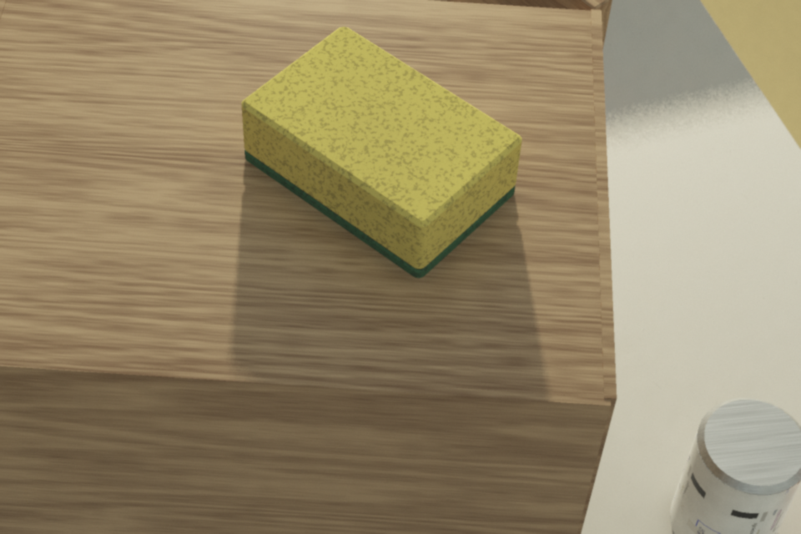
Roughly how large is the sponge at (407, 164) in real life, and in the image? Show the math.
Actual span: about 11.9 cm
Edges: (277, 74), (486, 219)
Span in pixels = sqrt((486 - 277)^2 + (219 - 74)^2) = 254 px
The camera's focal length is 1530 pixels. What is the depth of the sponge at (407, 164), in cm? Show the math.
Distance from the camera = focal length * actual span / span in pixels = 1530 * 11.9 / 254 = 71.7 cm
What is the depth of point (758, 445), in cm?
100.0
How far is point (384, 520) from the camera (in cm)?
74.6
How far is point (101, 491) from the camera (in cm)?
73.9
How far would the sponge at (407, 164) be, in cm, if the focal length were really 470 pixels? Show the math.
Distance from the camera = focal length * actual span / span in pixels = 470 * 11.9 / 254 = 22.0 cm
